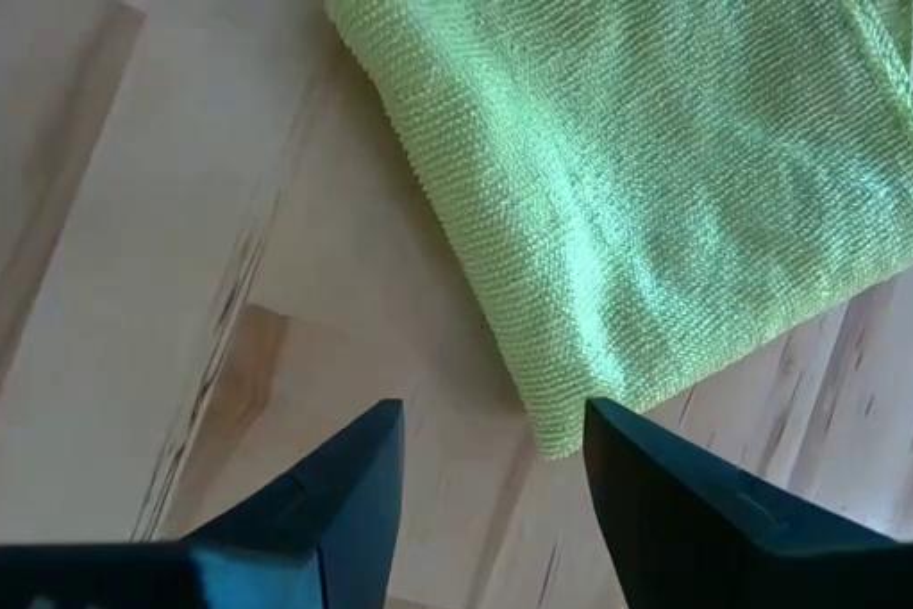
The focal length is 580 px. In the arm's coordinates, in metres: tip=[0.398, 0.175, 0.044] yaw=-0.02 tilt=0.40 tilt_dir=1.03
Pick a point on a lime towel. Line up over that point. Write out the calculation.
Lime towel: pixel (683, 163)
Where the gripper would land: (442, 388)
Gap right in the image ≈ 0.070 m
Gap up in the image ≈ 0.064 m
Image right, in the arm's axes = (cos(yaw), sin(yaw)) = (cos(-0.02), sin(-0.02)) = (1.000, -0.020)
Image up, in the arm's axes = (-sin(yaw), cos(yaw)) = (0.020, 1.000)
Move = gap right · image right + gap up · image up = 0.070 · (1.000, -0.020) + 0.064 · (0.020, 1.000) = (0.071, 0.063) m
Target = tip + move = (0.398, 0.175) + (0.071, 0.063) = (0.469, 0.238) m
Length of the move = √(0.071² + 0.063²) = 0.095 m
Lined up to begin with (within 0.02 m)? 0.095 ≥ 0.02, so no
